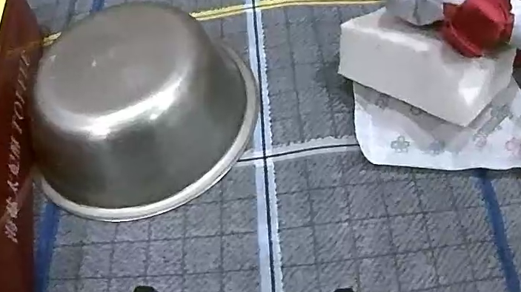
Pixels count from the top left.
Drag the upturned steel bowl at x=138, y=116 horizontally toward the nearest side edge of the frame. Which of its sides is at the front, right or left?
left
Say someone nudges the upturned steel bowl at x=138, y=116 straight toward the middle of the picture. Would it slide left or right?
right
